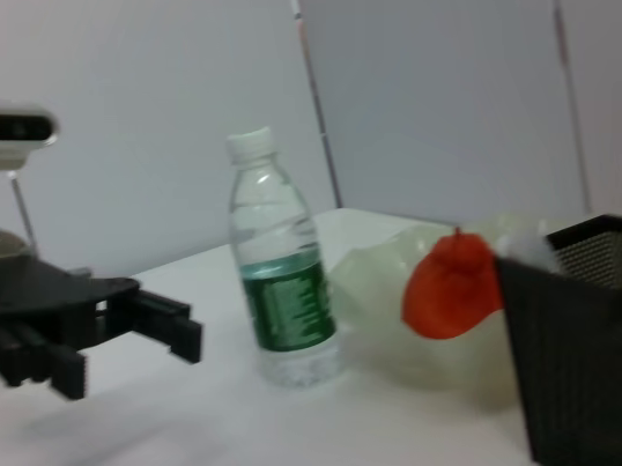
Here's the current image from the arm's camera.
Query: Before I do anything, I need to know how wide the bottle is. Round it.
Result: around 6cm
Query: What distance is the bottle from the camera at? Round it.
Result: around 46cm
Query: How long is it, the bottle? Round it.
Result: around 18cm
